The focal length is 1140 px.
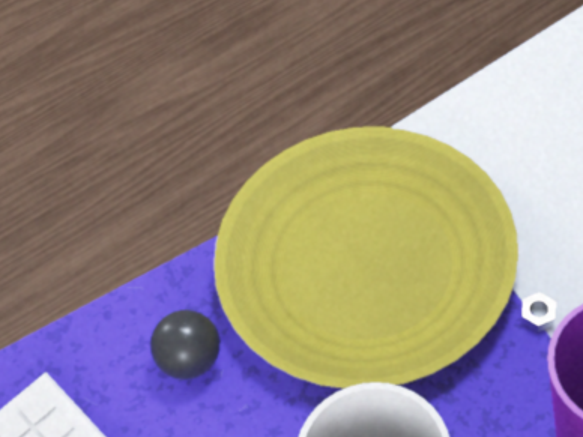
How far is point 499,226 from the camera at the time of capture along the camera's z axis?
718mm

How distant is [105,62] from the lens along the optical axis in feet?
6.584

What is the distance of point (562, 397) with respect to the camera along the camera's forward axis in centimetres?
55.1

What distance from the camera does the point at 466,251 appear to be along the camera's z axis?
2.377ft

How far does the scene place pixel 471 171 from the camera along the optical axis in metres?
0.741

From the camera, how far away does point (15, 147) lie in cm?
192.9

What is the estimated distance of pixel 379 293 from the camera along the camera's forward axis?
28.39 inches

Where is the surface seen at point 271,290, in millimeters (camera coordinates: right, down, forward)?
(-13, 46, 728)

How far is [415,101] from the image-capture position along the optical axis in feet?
6.137
